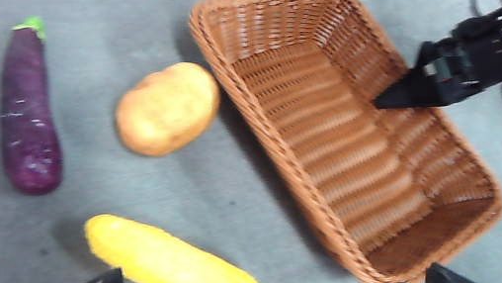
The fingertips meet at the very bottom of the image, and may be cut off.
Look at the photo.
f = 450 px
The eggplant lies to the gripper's left.
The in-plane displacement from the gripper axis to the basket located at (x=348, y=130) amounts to 7.6 centimetres right and 3.5 centimetres down.
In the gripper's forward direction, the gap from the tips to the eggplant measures 20.9 centimetres.
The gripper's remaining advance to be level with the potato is 23.3 centimetres.
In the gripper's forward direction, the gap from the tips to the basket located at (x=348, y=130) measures 35.0 centimetres.
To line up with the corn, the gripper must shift left.
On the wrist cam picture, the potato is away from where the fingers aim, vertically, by 1.0 centimetres up.
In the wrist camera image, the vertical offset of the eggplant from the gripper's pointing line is 1.2 centimetres up.
